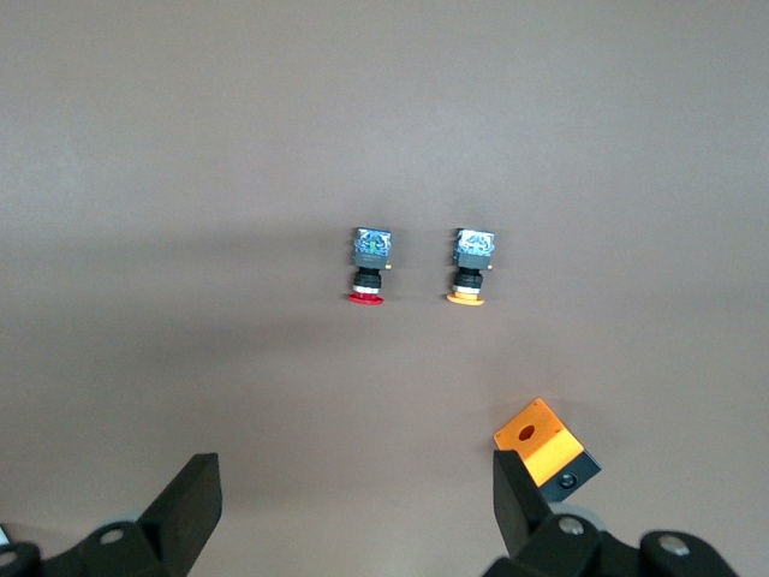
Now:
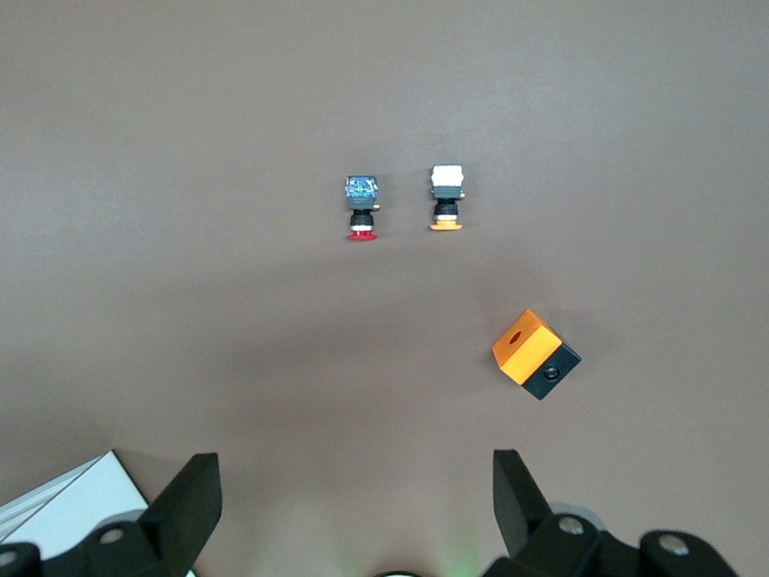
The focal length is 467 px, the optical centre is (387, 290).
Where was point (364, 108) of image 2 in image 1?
[387, 150]
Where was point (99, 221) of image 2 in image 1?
[23, 238]
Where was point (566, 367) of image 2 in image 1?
[584, 476]
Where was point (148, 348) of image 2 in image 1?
[72, 402]
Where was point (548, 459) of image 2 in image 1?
hidden
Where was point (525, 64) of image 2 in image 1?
[575, 129]
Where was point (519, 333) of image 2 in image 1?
[532, 428]
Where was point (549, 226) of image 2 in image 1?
[575, 310]
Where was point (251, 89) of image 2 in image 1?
[251, 105]
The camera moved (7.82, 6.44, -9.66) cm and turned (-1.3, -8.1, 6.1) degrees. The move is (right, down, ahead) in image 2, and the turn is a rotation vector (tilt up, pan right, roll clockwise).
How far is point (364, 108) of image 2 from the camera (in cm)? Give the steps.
Same point in image 1: (387, 150)
Lens distortion: small
With the camera's turn undone = (387, 150) rotated by (1.3, 8.1, -6.1) degrees = (438, 134)
Shift in x = 438 − 364 = 74 px
Pixels from centre = 438 − 387 = 51 px
Depth = (focal length × move right − pixels from centre × move ahead) ÷ shift = (467 × 7.82 − 51 × (-9.66)) ÷ 74 = (3651.94 − (-492.66)) ÷ 74 = 4144.6 ÷ 74 = 56.0 cm
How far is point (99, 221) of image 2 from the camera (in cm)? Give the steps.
Same point in image 1: (23, 238)
Lens distortion: small
With the camera's turn undone = (23, 238) rotated by (1.3, 8.1, -6.1) degrees = (115, 265)
Shift in y = 265 − 221 = 44 px
Pixels from centre = 265 − 290 = -25 px
Depth = (focal length × move down − pixels from centre × move ahead) ÷ shift = (467 × 6.44 − (-25) × (-9.66)) ÷ 44 = (3007.48 − 241.5) ÷ 44 = 2765.98 ÷ 44 = 62.9 cm
